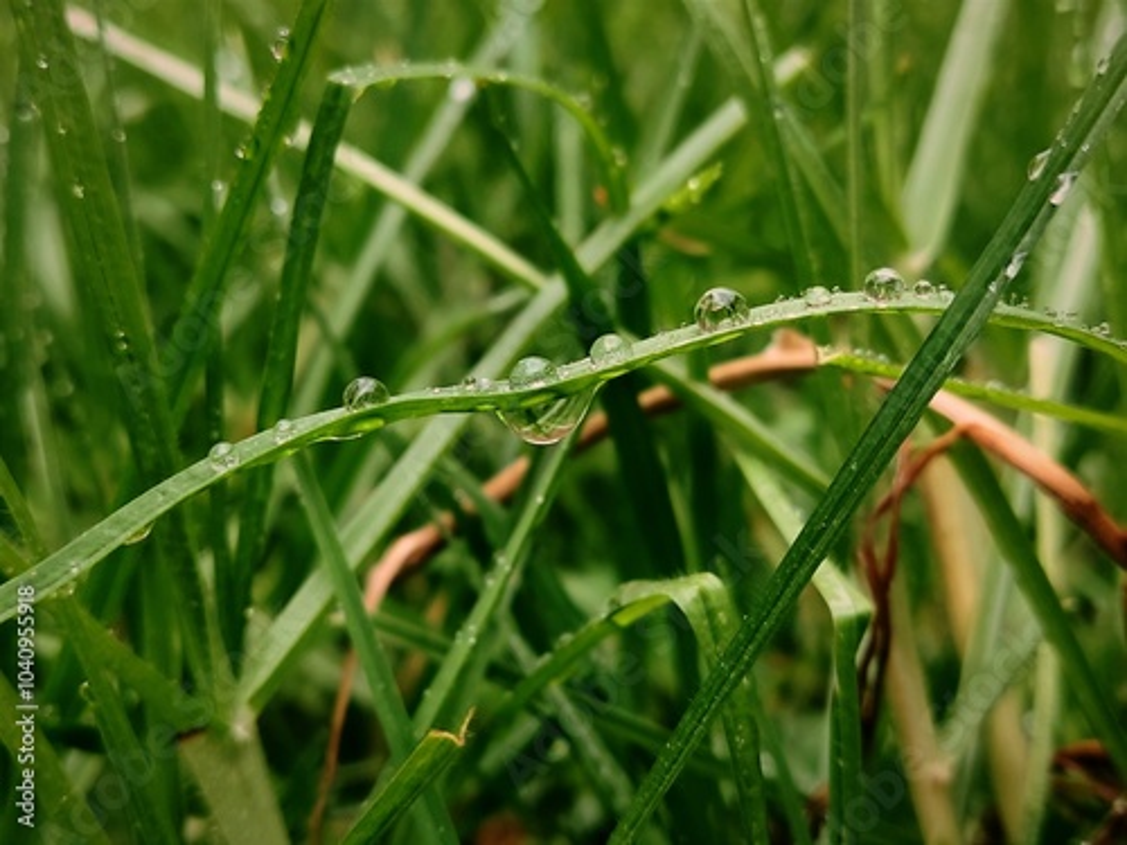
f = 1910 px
The blade of grass with droplets at pixel <447, 429> lies at roughly 146 millimeters from the camera.
The reflective water bead at pixel <548, 417> lies at roughly 122 millimeters from the camera.
The dark green grass blade at pixel <280, 357> lies at roughly 134 millimeters from the camera.
The point at <990, 447> lies at roughly 143 millimeters from the camera.
The point at <713, 553> lies at roughly 164 millimeters from the camera.
